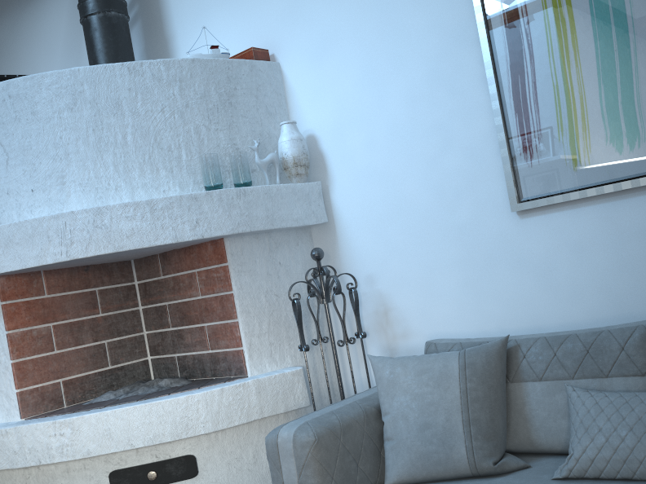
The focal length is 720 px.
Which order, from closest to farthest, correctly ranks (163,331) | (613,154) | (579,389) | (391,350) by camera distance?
(579,389) → (613,154) → (391,350) → (163,331)

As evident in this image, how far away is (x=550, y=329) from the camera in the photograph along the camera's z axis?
10.4 feet

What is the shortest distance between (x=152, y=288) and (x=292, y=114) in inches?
49.0

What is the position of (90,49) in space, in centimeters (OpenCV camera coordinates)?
(-138, -114, 437)

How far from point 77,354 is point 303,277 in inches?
48.7

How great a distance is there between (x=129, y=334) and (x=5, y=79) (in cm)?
147

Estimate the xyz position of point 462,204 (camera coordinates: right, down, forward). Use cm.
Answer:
(66, -17, 340)

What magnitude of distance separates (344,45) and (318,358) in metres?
1.66

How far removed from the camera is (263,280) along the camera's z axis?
3.75m

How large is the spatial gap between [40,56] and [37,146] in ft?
6.70

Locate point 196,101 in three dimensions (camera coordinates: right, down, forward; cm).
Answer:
(-64, -72, 372)

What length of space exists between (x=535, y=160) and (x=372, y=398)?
126cm

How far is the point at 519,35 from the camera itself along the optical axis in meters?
3.12

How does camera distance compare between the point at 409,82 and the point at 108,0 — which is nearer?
the point at 409,82

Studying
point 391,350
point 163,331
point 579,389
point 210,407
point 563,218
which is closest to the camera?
point 579,389

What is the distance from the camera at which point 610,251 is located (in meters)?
2.97

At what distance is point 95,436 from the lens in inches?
133

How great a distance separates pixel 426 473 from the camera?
2.42 metres

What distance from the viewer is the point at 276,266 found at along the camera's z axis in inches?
150

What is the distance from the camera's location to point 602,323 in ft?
9.88

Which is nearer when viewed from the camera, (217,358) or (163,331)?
(217,358)

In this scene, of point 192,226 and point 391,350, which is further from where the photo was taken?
point 391,350

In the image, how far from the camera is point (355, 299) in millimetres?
3614
